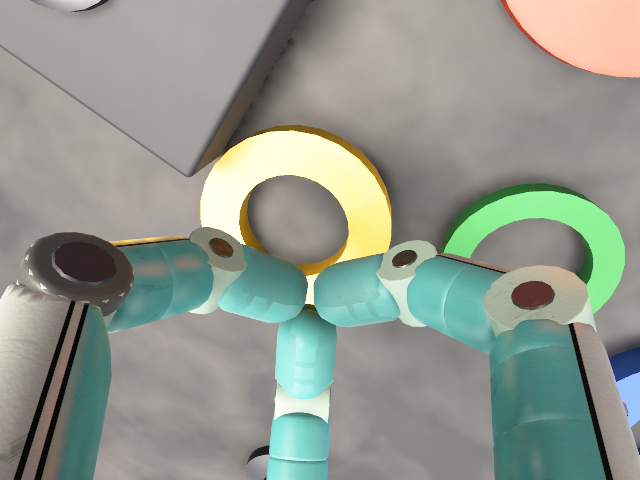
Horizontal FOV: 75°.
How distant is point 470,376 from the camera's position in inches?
7.62

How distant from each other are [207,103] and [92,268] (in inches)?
2.78

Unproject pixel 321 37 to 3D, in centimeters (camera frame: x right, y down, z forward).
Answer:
(0.1, -6.8, 13.9)

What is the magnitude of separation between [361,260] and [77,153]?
5.34 inches

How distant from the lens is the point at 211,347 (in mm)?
213

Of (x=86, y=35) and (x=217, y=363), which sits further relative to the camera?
(x=217, y=363)

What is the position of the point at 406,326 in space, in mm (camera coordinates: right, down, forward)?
(39, 39, 187)

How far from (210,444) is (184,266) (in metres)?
0.201

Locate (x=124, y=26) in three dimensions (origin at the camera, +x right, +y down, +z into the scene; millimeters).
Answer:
(-57, -62, 120)

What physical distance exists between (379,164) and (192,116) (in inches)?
2.67

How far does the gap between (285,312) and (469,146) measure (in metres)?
0.089

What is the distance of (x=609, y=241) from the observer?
0.478ft

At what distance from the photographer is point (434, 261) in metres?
0.098

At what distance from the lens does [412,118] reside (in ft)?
0.478

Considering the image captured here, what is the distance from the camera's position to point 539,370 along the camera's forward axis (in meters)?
0.063

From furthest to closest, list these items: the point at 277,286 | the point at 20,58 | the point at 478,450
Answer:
the point at 478,450
the point at 20,58
the point at 277,286

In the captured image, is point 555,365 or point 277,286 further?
point 277,286

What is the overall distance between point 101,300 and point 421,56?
119 millimetres

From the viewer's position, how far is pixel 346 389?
0.210 meters

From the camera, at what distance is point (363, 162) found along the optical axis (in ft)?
0.483

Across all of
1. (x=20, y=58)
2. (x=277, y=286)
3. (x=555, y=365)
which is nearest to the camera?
(x=555, y=365)

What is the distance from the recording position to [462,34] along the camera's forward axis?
0.132 m
